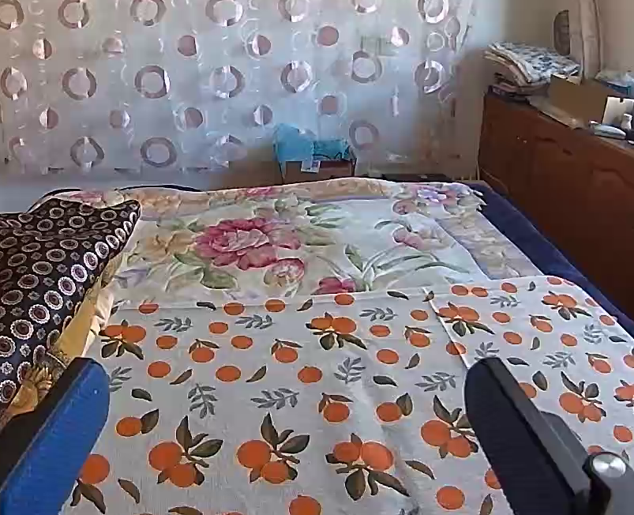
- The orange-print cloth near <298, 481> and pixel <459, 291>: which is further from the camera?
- pixel <459, 291>
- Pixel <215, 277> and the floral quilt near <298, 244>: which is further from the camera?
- the floral quilt near <298, 244>
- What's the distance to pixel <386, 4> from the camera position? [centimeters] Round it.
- 182 centimeters
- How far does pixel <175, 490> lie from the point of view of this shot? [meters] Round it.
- 0.28 meters
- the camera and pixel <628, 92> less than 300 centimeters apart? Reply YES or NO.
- YES
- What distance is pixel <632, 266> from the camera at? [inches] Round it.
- 53 inches
